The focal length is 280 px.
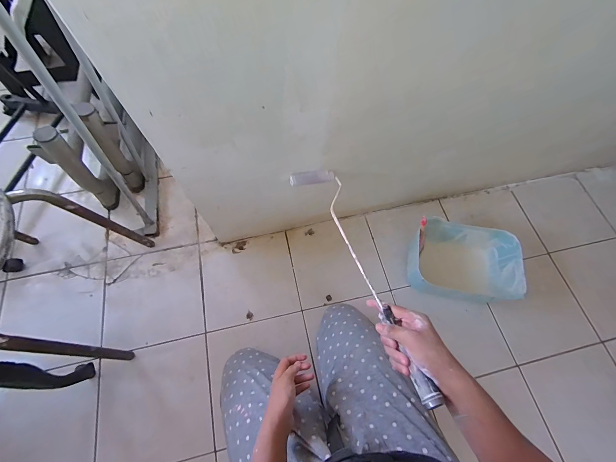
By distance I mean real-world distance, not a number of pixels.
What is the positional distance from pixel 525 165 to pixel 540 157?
5.7 centimetres

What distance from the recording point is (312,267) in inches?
37.56

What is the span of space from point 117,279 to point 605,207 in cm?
188.8

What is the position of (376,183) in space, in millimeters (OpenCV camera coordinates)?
(256, -177, 1023)

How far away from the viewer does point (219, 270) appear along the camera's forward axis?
925 millimetres

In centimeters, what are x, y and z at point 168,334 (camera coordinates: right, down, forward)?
(-43.1, 32.2, 85.5)

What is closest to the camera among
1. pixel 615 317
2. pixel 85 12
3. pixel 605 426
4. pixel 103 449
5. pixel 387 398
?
pixel 85 12

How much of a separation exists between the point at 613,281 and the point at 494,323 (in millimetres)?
543

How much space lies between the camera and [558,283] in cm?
98.7

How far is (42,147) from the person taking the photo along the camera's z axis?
2.305 feet

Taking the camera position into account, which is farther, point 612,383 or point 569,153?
point 569,153

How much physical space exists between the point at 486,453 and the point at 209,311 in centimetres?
75.8

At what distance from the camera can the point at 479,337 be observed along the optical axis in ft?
2.91

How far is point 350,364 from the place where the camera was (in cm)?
61.5

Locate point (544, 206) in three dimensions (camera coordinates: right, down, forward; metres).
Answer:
(0.955, -0.097, 1.113)

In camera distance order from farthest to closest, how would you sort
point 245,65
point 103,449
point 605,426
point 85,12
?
point 605,426, point 103,449, point 245,65, point 85,12

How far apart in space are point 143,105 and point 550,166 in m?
1.40

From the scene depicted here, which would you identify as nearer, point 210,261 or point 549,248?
point 210,261

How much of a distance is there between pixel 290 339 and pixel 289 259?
261 mm

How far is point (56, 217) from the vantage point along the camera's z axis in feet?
3.22

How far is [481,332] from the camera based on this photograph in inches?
35.19

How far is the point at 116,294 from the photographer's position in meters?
0.89

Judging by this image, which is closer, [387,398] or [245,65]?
[245,65]
